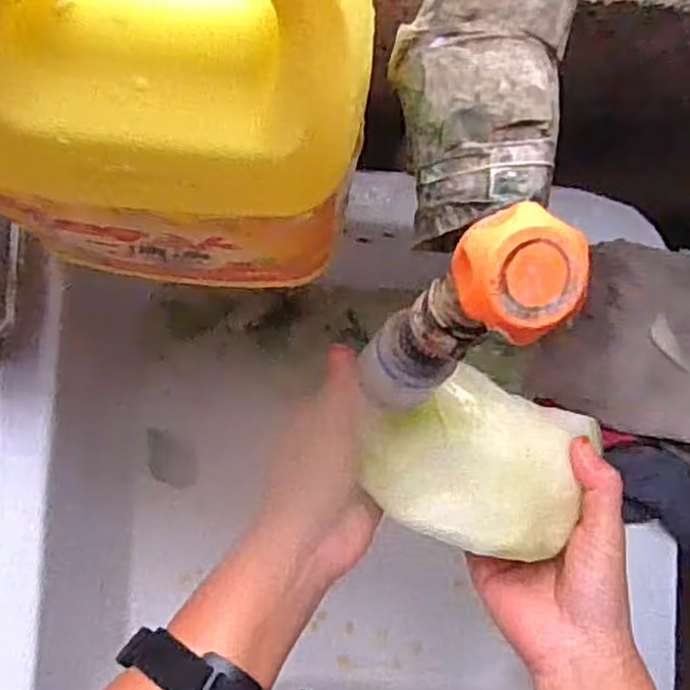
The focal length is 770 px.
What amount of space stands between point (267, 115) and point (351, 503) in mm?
231

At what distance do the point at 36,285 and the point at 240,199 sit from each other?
0.846 ft

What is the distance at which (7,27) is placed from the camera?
0.253 metres

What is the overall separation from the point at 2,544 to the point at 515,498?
32.9 centimetres

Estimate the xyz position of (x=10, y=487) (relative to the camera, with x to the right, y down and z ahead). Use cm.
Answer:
(-21.6, 9.2, 49.4)

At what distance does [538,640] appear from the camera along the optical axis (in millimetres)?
411

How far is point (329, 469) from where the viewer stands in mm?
416

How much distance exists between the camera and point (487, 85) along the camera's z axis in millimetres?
270

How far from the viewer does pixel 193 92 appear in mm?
272

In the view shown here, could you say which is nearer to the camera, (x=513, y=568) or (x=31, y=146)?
(x=31, y=146)

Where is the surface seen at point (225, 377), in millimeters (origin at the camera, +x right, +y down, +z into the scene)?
(-106, 28, 679)

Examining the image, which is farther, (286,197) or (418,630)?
(418,630)

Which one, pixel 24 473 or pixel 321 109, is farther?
pixel 24 473

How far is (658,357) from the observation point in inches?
19.94

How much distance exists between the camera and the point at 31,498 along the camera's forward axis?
49.4 centimetres

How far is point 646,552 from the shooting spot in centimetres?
51.6

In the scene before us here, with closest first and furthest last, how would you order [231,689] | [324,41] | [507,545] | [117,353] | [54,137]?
[324,41] < [54,137] < [231,689] < [507,545] < [117,353]

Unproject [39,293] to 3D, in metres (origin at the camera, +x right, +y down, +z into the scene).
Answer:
(-0.199, -0.033, 0.499)

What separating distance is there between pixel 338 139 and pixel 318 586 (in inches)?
9.43

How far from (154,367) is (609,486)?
0.400 meters

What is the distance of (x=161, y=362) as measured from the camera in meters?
0.667

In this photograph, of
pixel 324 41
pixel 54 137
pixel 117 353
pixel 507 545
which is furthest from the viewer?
pixel 117 353

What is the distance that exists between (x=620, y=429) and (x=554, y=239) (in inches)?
12.56
